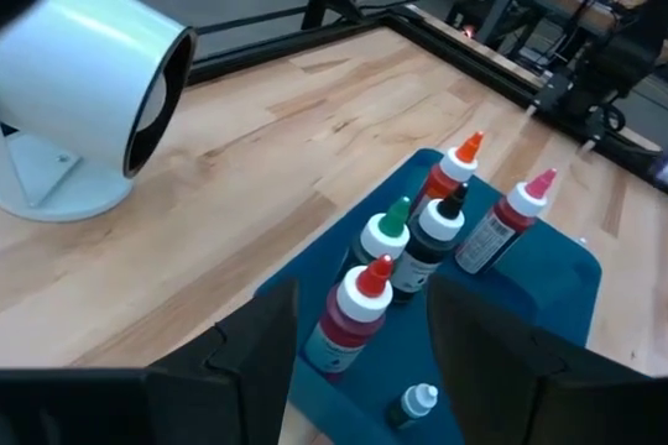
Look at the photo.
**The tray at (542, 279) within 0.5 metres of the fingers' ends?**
yes

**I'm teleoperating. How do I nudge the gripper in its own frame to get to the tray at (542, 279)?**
right by 0.189 metres, down by 0.120 metres, forward by 0.239 metres

